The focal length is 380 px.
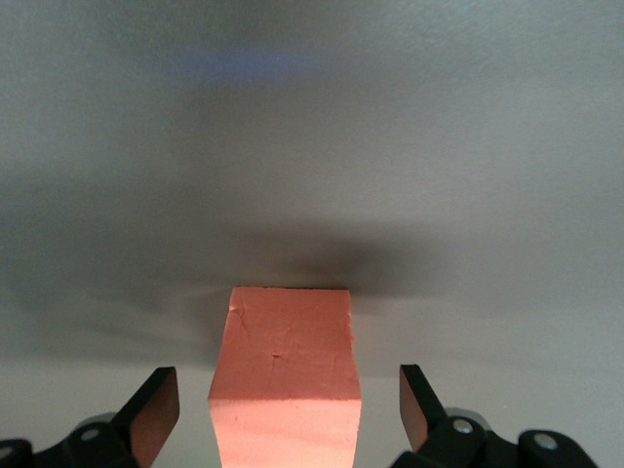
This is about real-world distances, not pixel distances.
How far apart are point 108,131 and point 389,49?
0.373 ft

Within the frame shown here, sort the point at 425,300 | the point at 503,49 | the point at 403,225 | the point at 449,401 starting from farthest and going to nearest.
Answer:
the point at 449,401, the point at 425,300, the point at 403,225, the point at 503,49

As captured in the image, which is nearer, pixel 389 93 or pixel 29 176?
pixel 389 93

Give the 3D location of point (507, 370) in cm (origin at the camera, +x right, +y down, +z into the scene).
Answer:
(11.8, 8.2, 22.9)

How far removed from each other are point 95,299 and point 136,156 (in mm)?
94

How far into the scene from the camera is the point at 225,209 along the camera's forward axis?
0.170 m

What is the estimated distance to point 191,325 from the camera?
21.3 cm

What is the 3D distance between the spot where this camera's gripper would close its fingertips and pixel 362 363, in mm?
77

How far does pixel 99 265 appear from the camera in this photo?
7.49 inches

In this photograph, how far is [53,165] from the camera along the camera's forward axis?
16.0 cm

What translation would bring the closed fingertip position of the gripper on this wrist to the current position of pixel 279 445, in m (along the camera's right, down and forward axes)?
(-0.004, 0.027, -0.009)

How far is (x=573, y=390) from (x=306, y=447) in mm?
189

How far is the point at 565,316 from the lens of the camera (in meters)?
0.203

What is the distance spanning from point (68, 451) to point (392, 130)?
0.145 metres

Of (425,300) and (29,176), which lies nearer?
(29,176)

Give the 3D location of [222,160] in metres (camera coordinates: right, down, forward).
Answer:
(-0.038, -0.031, 0.157)

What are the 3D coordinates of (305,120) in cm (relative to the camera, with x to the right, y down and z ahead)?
(-0.3, -4.5, 14.7)

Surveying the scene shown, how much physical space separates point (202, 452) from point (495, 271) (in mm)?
258

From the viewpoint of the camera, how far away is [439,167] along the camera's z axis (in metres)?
0.156

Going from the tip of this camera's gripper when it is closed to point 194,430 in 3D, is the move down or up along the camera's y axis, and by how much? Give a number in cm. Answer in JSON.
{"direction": "down", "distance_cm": 8.4}

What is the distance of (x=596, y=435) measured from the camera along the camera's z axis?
26.7 centimetres

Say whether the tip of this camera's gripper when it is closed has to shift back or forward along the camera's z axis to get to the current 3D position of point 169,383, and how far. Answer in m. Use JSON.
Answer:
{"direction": "back", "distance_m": 0.023}

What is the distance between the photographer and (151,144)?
15.4 cm

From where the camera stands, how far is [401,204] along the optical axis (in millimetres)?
167

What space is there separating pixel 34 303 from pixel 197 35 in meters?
0.174

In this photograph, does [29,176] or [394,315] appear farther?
[394,315]

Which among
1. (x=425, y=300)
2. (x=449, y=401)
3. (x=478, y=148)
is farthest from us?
(x=449, y=401)
